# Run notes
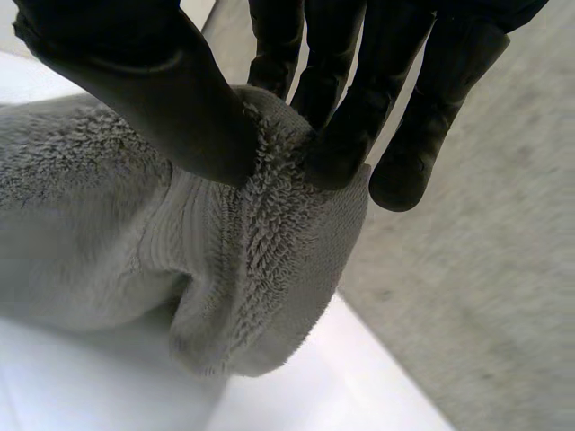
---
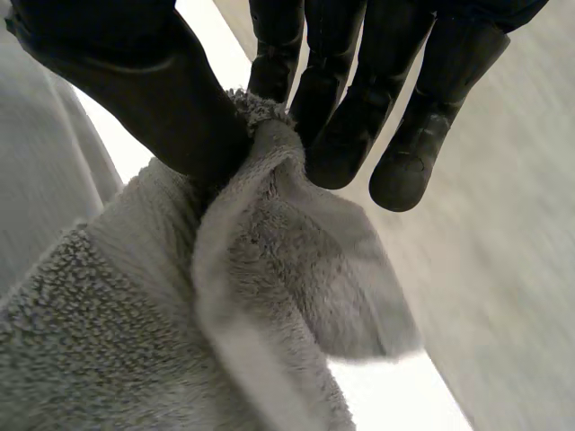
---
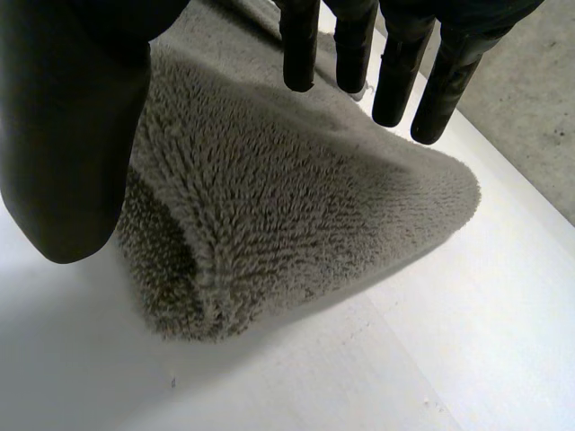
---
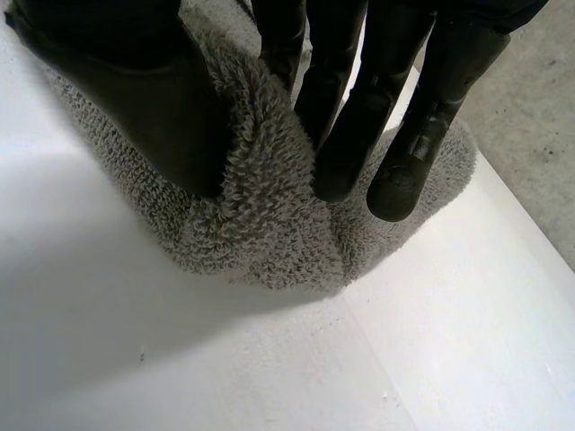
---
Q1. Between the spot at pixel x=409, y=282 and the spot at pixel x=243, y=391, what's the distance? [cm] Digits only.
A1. 14.0

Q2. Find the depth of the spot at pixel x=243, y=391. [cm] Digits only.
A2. 11.8

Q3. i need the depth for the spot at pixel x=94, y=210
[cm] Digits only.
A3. 12.0

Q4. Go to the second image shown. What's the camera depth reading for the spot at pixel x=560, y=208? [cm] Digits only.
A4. 47.7

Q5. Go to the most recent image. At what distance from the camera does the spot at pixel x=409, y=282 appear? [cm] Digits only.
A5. 22.2

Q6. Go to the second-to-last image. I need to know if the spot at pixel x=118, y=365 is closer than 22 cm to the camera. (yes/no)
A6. yes

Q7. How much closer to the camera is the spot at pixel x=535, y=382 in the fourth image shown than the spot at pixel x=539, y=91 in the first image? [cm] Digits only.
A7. 26.5

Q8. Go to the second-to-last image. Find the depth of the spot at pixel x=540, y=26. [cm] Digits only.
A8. 53.3

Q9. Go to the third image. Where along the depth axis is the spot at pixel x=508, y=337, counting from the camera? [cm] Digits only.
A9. 22.1

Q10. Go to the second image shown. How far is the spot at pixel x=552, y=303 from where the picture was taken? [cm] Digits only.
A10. 48.3

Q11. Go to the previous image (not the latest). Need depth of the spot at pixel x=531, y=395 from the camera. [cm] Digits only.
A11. 19.6

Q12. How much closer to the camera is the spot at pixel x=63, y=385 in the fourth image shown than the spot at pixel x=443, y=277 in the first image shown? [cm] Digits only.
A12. 51.1

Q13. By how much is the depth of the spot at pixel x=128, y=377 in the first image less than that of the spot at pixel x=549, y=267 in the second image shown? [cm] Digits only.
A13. 13.8

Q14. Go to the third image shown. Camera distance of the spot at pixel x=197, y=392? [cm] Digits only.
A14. 10.3

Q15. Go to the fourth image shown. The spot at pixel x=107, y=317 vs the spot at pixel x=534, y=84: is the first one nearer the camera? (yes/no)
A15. yes

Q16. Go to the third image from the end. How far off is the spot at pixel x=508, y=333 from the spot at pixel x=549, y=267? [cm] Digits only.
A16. 11.2

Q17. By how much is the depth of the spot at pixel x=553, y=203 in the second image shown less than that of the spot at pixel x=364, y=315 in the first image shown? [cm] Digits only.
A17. 20.6

